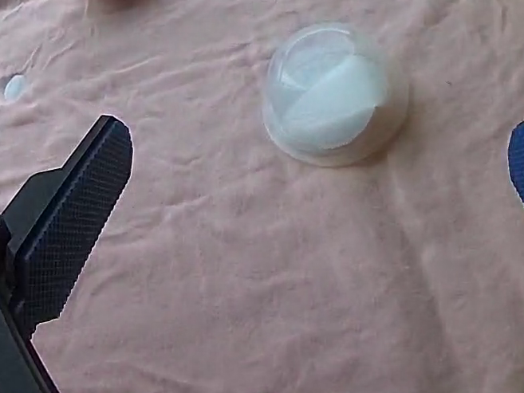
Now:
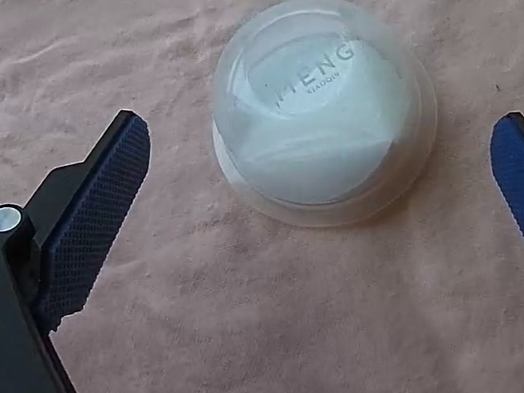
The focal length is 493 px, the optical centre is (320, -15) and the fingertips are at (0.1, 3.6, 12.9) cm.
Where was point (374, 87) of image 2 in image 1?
[367, 77]
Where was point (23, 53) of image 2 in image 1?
[119, 67]
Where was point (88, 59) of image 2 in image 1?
[173, 70]
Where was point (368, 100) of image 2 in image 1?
[363, 85]
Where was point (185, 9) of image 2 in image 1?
[243, 38]
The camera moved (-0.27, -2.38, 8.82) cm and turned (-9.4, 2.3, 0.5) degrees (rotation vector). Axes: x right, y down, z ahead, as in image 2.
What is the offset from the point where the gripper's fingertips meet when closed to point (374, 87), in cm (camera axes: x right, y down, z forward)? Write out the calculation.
Match in image 1: (367, 77)
Lens distortion: small
Without the rotation = (367, 77) rotated by (9.4, -2.3, -0.5) degrees = (347, -5)
Shift in y = -5 - 87 = -92 px
Pixels from centre = -5 - (-15) = 10 px
Depth = (focal length * move down - pixels from centre * move ahead) / shift = (493 * (-2.38) - 10 * 8.82) / (-92) = (-1173.34 - 88.2) / (-92) = -1261.54 / (-92) = 13.7 cm
Right of the camera = (x - centre x) * depth / focal length = (374 - 320) * 13.7 / 493 = 1.5 cm
Down from the camera = (y - centre y) * depth / focal length = (87 - (-15)) * 13.7 / 493 = 2.8 cm
Offset = (right, down, depth) - fingertips = (1.5, 2.8, 13.7) - (0.1, 3.6, 12.9) = (1.4, -0.8, 0.8) cm
Would closing now pinch that exact spot? maybe
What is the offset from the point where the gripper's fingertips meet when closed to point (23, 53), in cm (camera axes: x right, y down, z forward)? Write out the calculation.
Match in image 1: (119, 67)
Lens distortion: too large to triangulate
Depth by eye ≈ 17.6 cm
Right of the camera ≈ -12.3 cm
Down from the camera ≈ 2.8 cm
Offset = (right, down, depth) - fingertips = (-12.3, 2.8, 17.6) - (0.1, 3.6, 12.9) = (-12.4, -0.8, 4.7) cm
Would closing now pinch that exact spot? no
